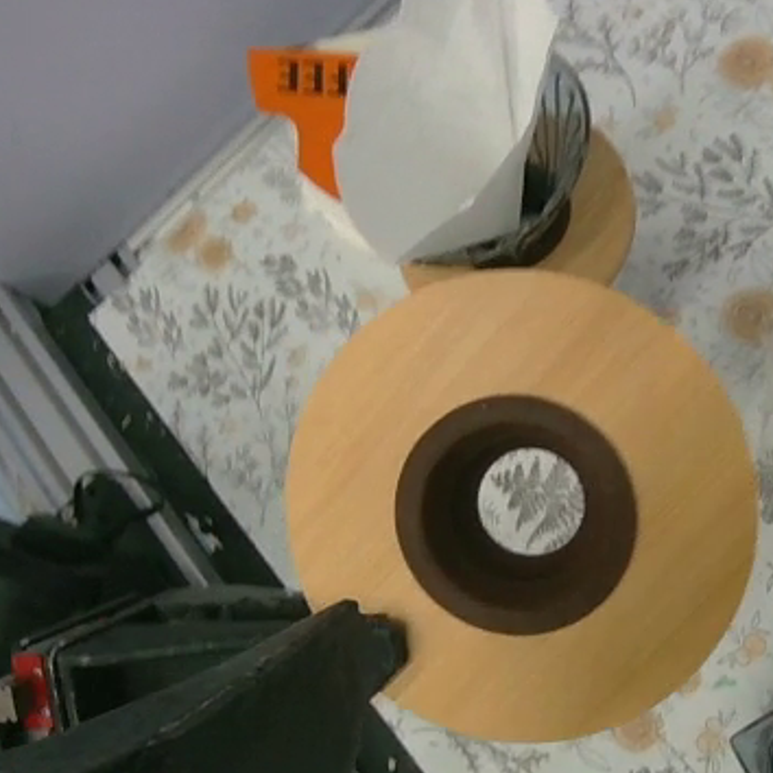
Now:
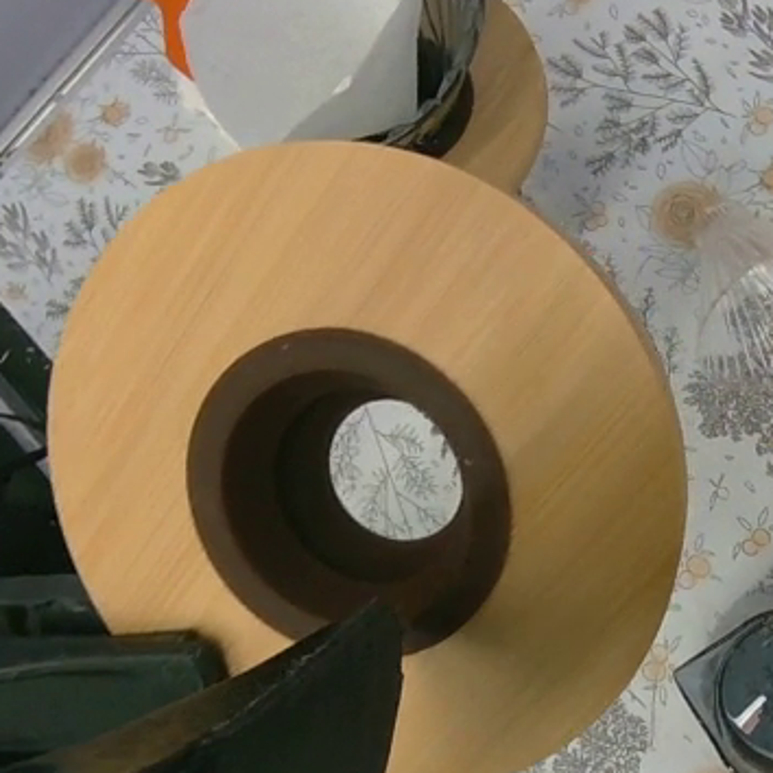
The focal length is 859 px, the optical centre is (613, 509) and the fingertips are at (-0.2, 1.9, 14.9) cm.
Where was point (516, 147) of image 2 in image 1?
[608, 254]
